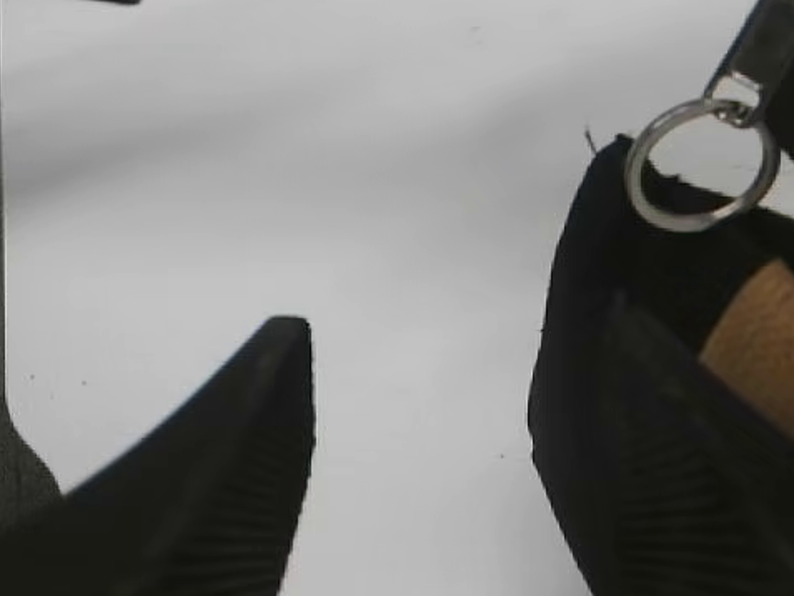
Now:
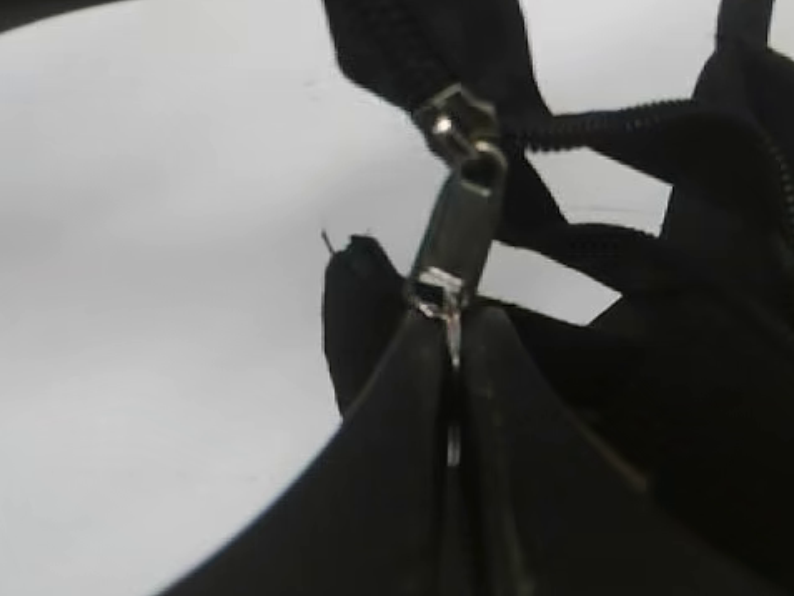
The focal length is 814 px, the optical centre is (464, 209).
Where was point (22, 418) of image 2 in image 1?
[212, 309]
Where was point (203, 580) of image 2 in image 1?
on the gripper
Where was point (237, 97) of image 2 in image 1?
[414, 37]
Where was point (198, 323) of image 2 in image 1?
[372, 241]
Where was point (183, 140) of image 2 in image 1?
[363, 74]
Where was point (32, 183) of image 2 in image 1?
[224, 103]
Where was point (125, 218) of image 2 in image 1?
[307, 141]
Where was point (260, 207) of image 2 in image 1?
[432, 140]
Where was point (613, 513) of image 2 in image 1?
on the gripper
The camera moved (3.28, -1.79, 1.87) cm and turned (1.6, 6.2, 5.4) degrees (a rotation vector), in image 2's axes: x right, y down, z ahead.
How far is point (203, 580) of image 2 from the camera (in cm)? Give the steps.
In image 1: it moves with the camera, so can't triangulate
Depth by eye ≈ 6.2 cm
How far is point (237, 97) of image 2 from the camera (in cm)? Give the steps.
In image 1: (414, 37)
Lens distortion: small
Without the rotation = (414, 37) rotated by (-1.6, -6.2, -5.4) degrees = (310, 68)
Parallax in x = 310 - 237 = 73 px
Pixels from centre = 310 - 464 = -154 px
Depth = (focal length * move right - pixels from centre * move ahead) / parallax = (814 * 3.28 - (-154) * 1.87) / 73 = (2669.92 - (-287.98)) / 73 = 2957.9 / 73 = 40.5 cm
